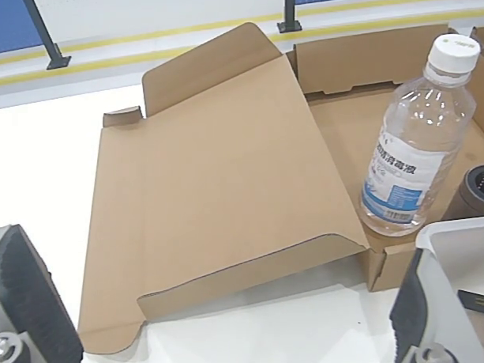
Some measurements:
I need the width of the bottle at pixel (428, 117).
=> 2.4 inches
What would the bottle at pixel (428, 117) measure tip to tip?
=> 7.1 inches
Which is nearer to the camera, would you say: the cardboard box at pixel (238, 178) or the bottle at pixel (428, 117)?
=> the bottle
